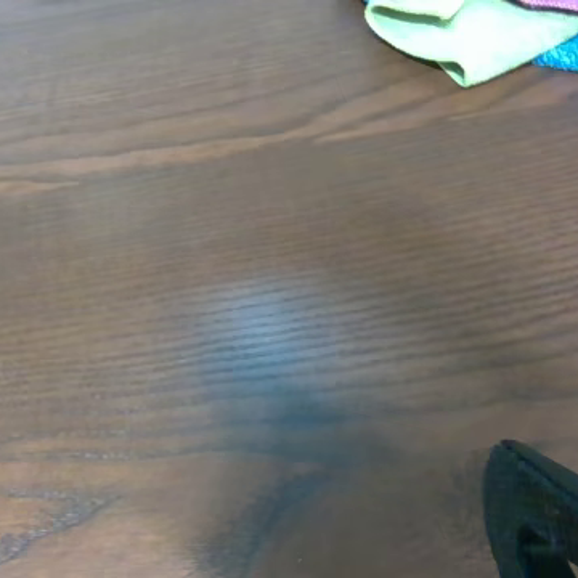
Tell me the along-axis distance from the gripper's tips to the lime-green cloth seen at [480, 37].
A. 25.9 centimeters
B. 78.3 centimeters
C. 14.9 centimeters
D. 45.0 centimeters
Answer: A
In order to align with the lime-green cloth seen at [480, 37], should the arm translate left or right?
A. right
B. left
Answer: A
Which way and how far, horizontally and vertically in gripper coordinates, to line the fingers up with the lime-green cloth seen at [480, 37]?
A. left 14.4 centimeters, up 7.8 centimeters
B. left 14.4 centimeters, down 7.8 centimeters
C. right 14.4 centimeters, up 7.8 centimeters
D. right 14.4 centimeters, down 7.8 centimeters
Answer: C
